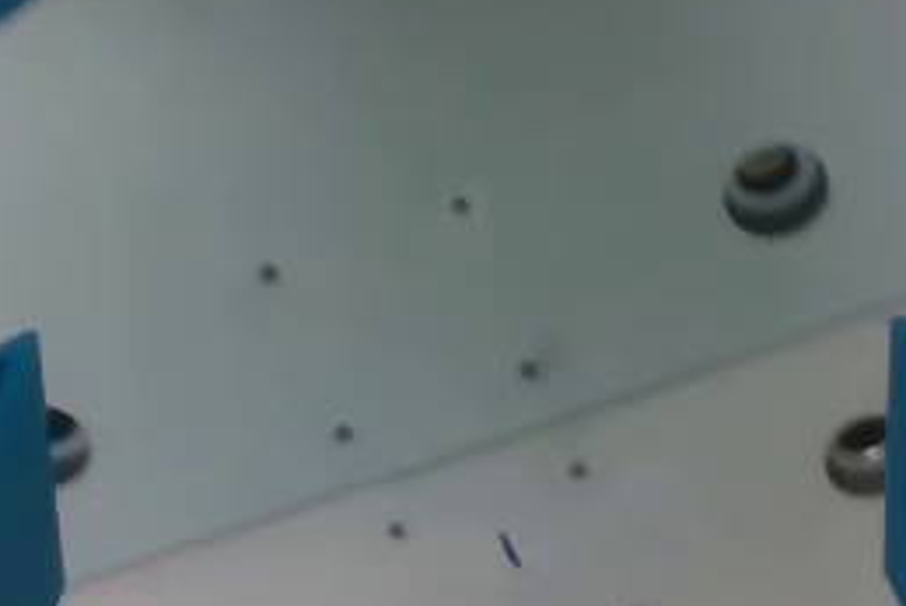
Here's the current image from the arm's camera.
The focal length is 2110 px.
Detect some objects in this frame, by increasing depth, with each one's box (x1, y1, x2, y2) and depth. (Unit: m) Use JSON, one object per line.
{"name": "silver screw", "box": [724, 144, 829, 238], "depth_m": 0.370}
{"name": "silver screw", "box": [45, 406, 91, 487], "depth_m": 0.390}
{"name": "silver screw", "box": [826, 413, 889, 497], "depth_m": 0.397}

